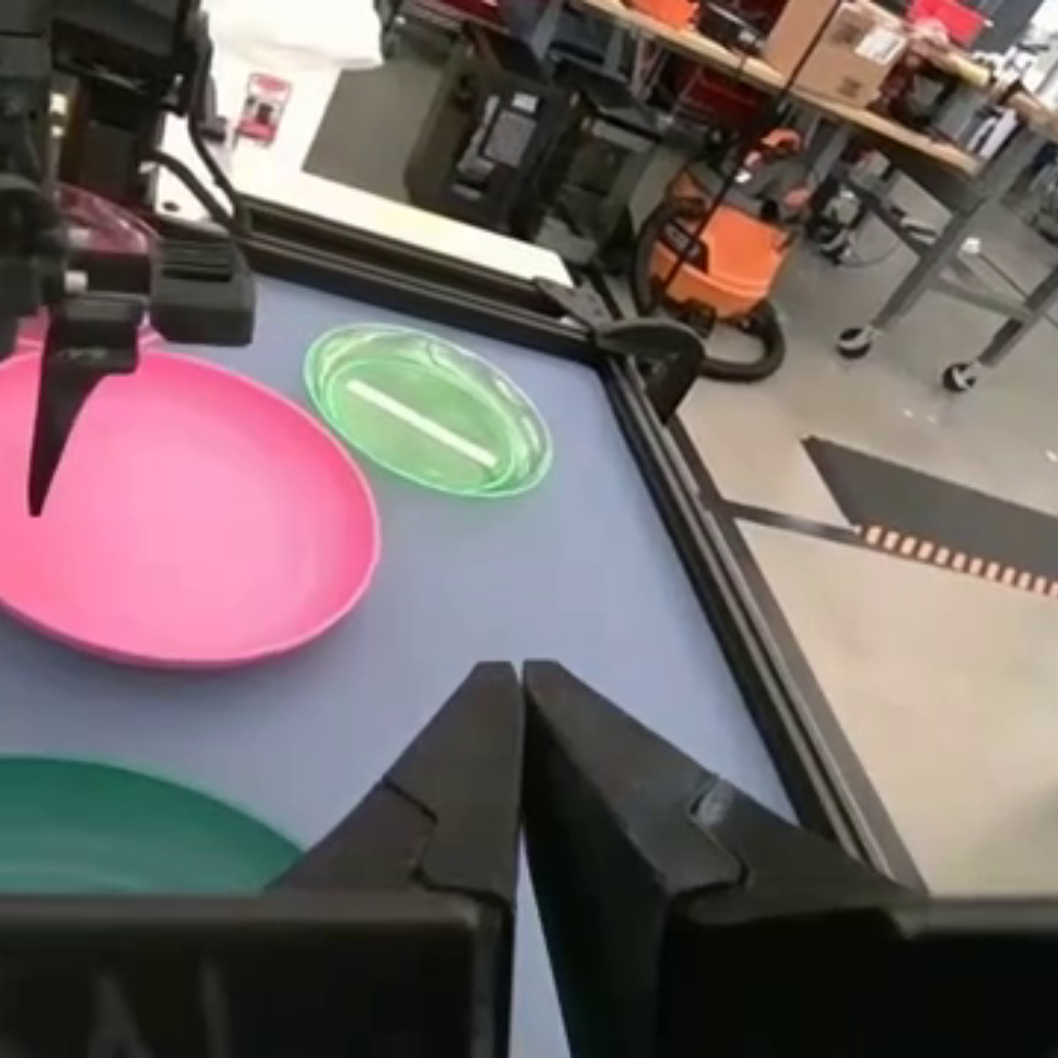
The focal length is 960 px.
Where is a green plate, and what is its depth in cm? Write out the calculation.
Position in the image: (412, 398)
Opposite edges: (309, 351), (546, 470)
Span in the image = sqrt((546 - 309)^2 + (470 - 351)^2) = 265 px
Physical span ≈ 15.4 cm
Distance = focal length * physical span / span in the image = 960 * 15.4 / 265 = 55.8 cm
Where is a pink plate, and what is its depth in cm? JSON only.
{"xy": [192, 562], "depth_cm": 40.7}
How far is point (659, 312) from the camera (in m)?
2.88
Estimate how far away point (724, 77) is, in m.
3.24
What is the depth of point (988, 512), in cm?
279.4
